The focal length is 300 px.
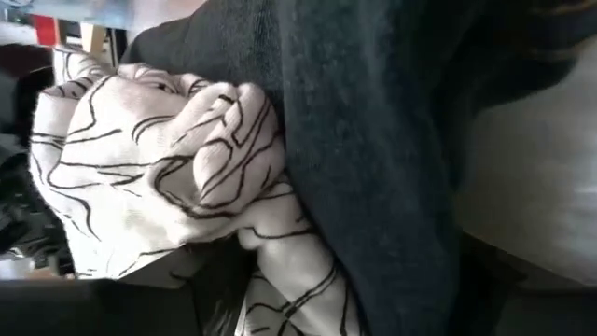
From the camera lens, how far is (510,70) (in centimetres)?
7.5

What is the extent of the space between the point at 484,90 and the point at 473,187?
28mm

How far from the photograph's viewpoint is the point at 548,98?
73 millimetres

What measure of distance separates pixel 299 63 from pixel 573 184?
0.231ft

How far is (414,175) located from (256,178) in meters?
0.038

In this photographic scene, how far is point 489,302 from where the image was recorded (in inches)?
2.65

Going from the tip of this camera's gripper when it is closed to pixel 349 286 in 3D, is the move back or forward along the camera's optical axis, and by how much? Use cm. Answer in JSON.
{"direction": "back", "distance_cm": 3.1}

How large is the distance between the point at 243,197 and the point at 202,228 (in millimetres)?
12

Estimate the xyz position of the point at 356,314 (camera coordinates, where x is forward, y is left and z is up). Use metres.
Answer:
(0.079, -0.014, -0.038)

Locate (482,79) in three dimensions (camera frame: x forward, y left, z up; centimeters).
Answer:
(7.7, -4.7, 2.3)

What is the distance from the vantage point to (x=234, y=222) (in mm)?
79

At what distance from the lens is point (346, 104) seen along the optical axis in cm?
6.7

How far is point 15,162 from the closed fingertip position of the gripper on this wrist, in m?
0.236

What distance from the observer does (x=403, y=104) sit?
61mm

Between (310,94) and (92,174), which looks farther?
(92,174)

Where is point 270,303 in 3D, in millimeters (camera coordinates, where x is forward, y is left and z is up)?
(85, 9, -38)

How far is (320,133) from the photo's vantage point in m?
0.072

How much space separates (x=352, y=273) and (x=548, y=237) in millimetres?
50

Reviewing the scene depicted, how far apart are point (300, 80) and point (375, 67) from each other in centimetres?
1.8

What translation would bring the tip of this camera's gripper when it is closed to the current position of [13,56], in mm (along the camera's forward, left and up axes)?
(122, 234, 106)

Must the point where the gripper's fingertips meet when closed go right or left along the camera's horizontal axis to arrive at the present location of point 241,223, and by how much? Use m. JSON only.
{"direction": "left", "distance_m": 0.026}

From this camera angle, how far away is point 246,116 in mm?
80

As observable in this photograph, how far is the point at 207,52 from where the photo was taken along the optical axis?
111 mm

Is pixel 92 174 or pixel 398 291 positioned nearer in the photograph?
pixel 398 291
